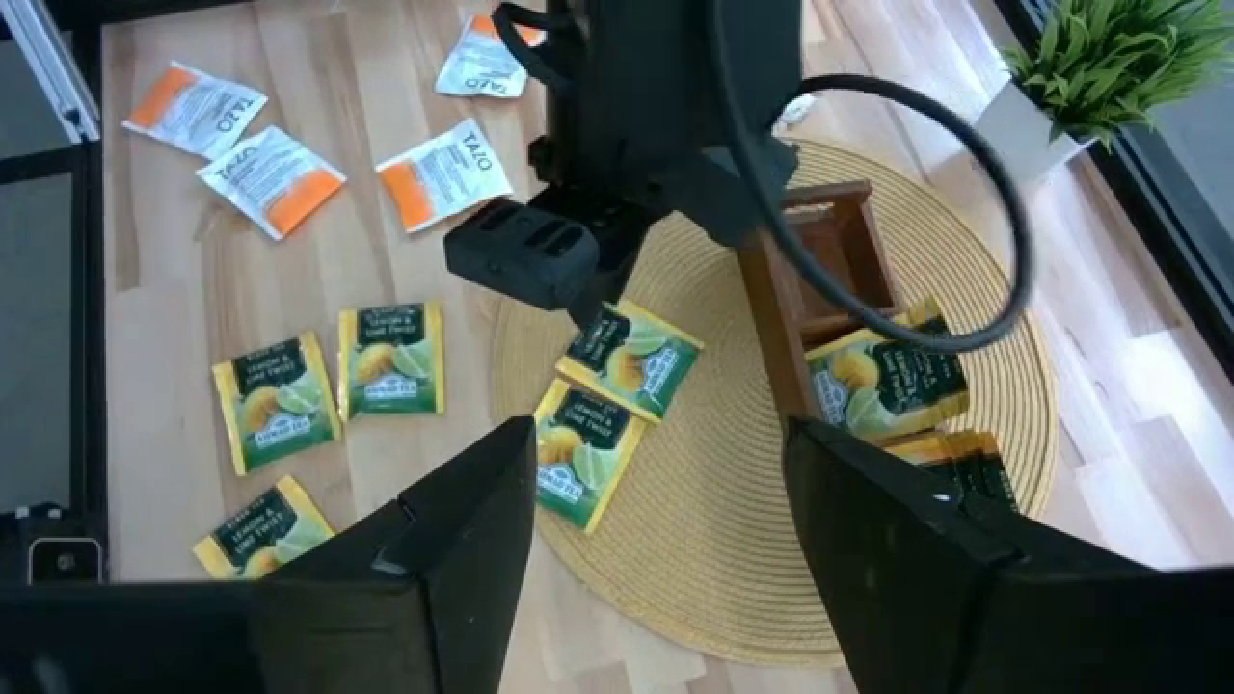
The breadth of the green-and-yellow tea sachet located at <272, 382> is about 6 cm.
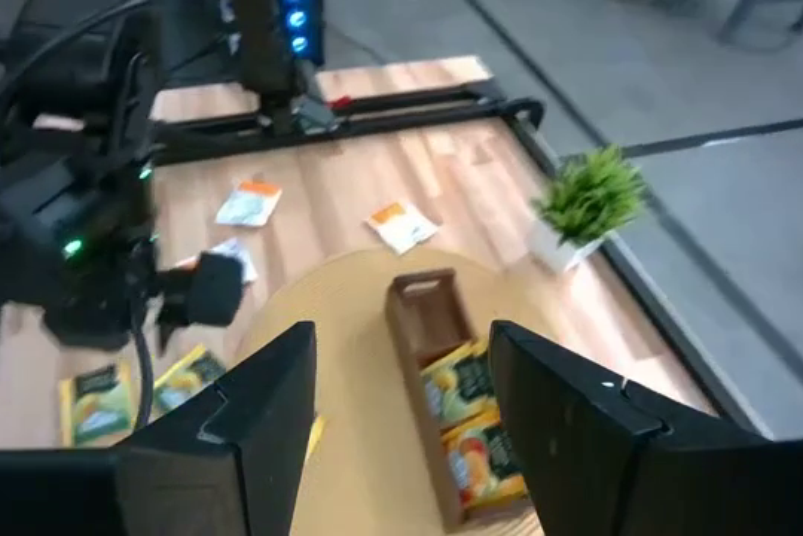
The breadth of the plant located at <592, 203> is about 11 cm.
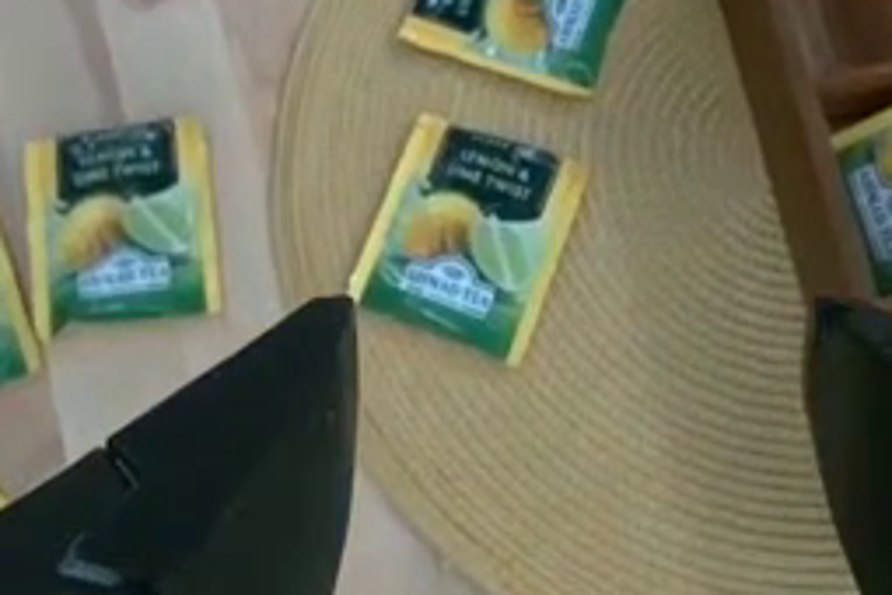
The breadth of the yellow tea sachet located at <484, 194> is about 6 cm.
